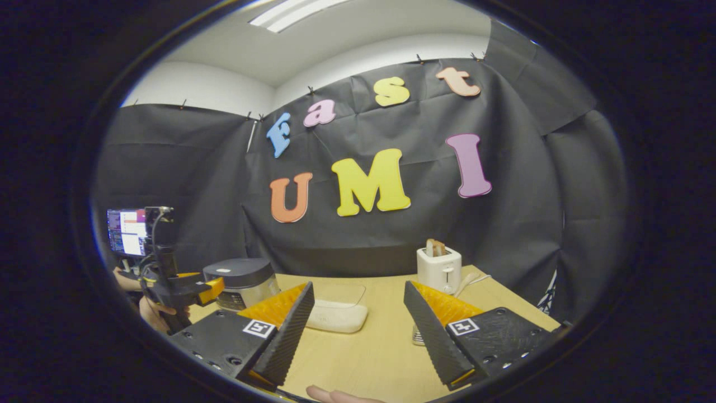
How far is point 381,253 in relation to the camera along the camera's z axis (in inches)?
31.37

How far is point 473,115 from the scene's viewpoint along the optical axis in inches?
22.94

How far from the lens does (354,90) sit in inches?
33.57

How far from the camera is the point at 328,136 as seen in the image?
907 millimetres

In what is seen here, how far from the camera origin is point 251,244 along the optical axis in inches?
43.74

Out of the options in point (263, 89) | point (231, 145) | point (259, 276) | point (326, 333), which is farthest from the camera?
point (263, 89)

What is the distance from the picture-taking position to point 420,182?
2.348 ft

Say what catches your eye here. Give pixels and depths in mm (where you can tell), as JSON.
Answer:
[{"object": "cooker", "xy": [241, 281], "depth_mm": 419}, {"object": "glasses case", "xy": [338, 313]}]

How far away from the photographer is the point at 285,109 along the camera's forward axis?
1071 mm

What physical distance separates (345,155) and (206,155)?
1049mm

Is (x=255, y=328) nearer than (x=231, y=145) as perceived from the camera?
Yes

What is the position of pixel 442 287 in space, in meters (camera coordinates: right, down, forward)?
(0.275, 0.241, 0.487)

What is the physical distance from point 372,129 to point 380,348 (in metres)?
0.975

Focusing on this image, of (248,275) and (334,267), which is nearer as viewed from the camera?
(248,275)

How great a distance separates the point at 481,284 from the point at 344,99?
1.257 m

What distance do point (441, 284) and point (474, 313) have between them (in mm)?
481

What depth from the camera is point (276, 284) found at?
56.5cm

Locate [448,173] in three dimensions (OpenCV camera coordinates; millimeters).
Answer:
(384, -208, 658)
